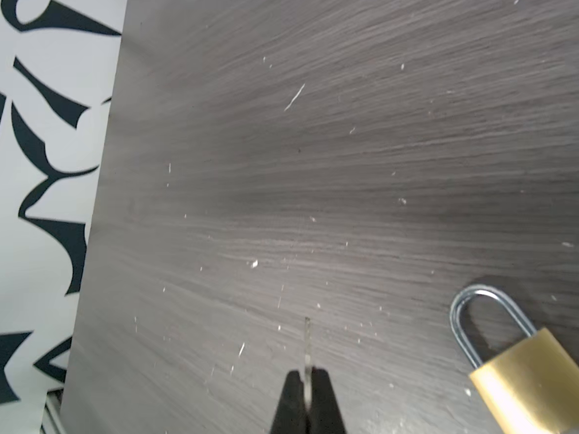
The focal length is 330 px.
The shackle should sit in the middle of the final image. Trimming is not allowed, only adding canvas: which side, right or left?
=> Right.
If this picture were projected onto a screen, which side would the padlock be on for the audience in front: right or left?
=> Right.
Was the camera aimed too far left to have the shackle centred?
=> Yes.
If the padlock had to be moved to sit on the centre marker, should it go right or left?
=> Left.
